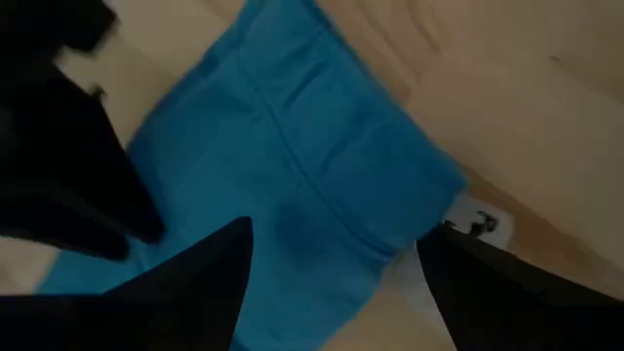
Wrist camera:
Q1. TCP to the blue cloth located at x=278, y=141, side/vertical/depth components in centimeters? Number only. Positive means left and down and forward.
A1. (+2.7, -2.1, +5.0)

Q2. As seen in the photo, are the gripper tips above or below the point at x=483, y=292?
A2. above

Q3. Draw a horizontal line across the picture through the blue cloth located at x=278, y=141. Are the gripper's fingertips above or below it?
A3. below

